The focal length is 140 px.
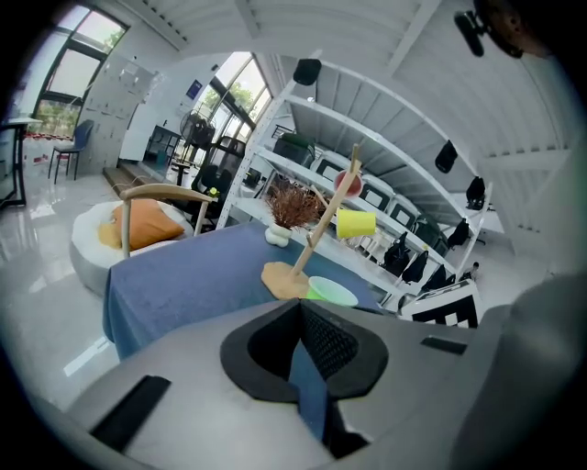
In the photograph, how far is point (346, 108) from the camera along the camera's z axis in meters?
1.020

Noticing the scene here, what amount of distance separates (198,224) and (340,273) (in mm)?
715

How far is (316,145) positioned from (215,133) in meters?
4.324

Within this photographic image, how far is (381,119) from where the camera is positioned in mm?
917

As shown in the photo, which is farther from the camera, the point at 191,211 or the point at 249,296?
the point at 191,211

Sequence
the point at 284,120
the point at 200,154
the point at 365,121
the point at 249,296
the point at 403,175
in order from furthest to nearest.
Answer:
the point at 284,120 → the point at 200,154 → the point at 365,121 → the point at 403,175 → the point at 249,296

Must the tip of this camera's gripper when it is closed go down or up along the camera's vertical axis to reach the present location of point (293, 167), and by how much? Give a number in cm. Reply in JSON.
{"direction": "up", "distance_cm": 44.4}

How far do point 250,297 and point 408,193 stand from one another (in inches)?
61.69

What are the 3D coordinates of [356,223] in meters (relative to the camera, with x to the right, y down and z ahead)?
(0.118, -0.019, 0.263)

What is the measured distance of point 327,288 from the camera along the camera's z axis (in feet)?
0.645

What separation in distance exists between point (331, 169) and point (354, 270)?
72.5 centimetres

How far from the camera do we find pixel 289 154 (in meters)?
0.910

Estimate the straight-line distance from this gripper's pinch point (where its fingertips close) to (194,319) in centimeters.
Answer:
16.9

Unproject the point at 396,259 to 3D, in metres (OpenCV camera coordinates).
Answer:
(0.641, 0.172, 0.775)

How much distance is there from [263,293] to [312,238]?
161mm

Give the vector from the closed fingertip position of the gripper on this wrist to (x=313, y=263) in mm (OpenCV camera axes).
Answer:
(56, 72, 436)

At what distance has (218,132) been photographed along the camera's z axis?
3611mm

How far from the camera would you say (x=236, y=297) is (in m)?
0.226

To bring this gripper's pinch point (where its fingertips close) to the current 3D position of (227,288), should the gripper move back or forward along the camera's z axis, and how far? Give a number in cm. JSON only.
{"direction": "forward", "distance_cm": 12.2}

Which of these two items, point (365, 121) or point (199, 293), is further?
point (365, 121)

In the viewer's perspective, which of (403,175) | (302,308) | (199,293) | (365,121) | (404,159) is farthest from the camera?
(365,121)

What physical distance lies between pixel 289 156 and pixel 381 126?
97.0 centimetres

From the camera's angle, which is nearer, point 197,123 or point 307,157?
point 307,157

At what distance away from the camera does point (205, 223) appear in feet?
4.394

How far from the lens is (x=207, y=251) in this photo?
29.1 cm

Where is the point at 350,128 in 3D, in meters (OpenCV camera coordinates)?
(0.330, -0.650, 0.705)

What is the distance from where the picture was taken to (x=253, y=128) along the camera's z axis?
15.583 feet
